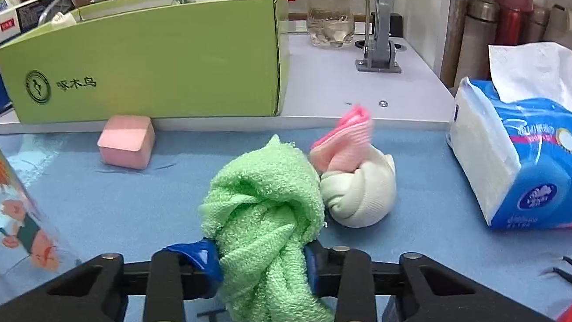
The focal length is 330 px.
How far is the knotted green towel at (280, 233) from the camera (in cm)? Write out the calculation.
Real size ≈ 3.9 cm
Edges: (210, 238), (319, 231)
Size in the image = √((319 − 210)² + (238 − 231)²) = 109 px
Distance = focal length × real size / size in the image = 330 × 3.9 / 109 = 11.8 cm
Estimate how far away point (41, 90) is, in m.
0.249
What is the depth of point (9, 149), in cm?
26.8
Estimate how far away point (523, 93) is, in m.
0.153
